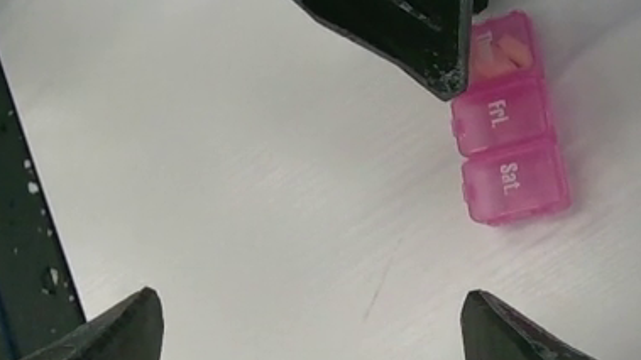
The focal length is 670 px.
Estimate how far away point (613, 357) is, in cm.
26.2
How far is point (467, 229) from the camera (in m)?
0.296
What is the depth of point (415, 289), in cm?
30.4
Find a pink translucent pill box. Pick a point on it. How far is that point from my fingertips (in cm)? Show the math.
Where the fingertips would meet: pixel (313, 308), depth ≈ 14.9 cm
Pink translucent pill box: pixel (511, 171), depth ≈ 26.8 cm
Ahead = object depth − fingertip depth = 26.8 − 14.9 = 11.9 cm
Right of the fingertips ≈ 7.7 cm
Down from the fingertips ≈ -3.9 cm
Total distance = √(ahead² + right² + down²) = √(11.9² + 7.7² + (-3.9)²) = 14.7 cm
